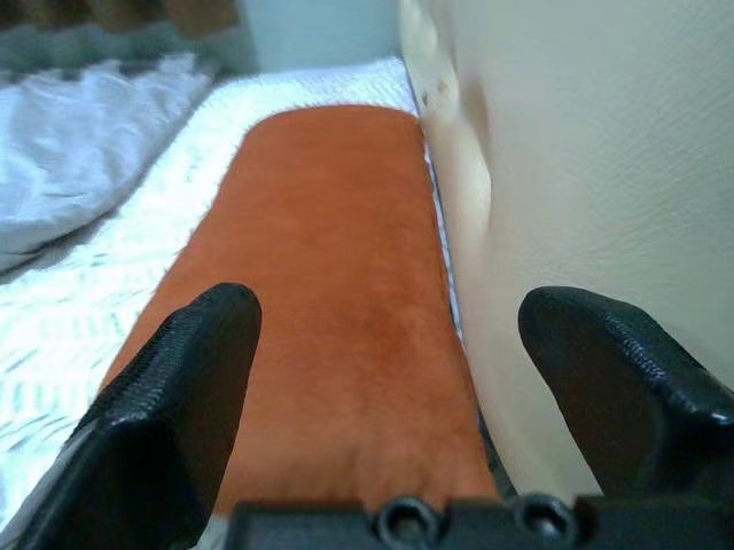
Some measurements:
I want the one farther from the camera, the spot at (229,78) or the spot at (663,407).
Answer: The spot at (229,78) is further.
Determine the distance from the spot at (660,183) to the spot at (196,162). A rough figure will do.
Answer: ~674 millimetres
Along the viewing direction, how far away is the spot at (139,143)? A rough figure will do.
Answer: Depth: 717 millimetres.
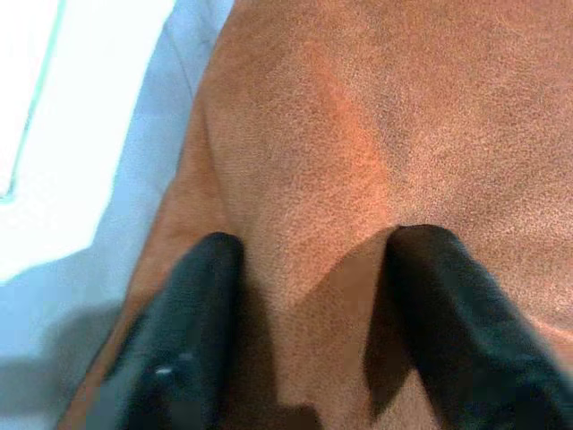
Determine the distance from the spot at (94,366) to the spot at (220,135). A rough figure will do.
Answer: ~71 millimetres
Along the viewing direction, how far away is the spot at (220,135)? A rough figure will do.
Answer: Depth: 101 millimetres.
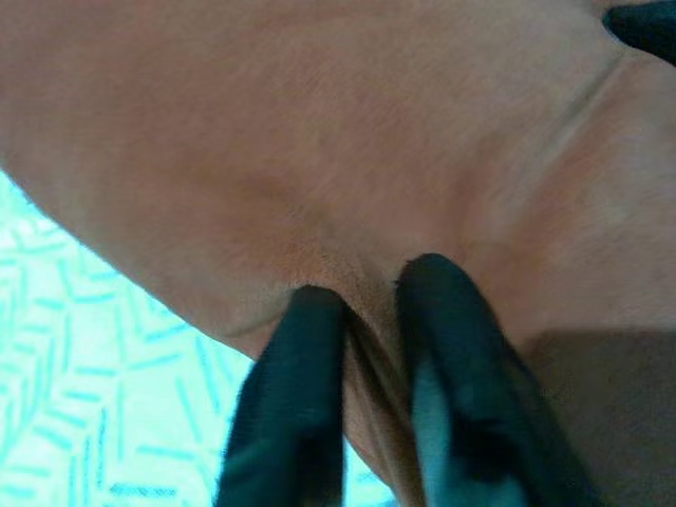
Determine the distance from the spot at (207,69) to the spot at (111,334). A rough figure will do.
Answer: ~186 millimetres
Along the viewing direction, how far away is the spot at (633,312)? A rough figure will do.
Answer: Depth: 94 millimetres.
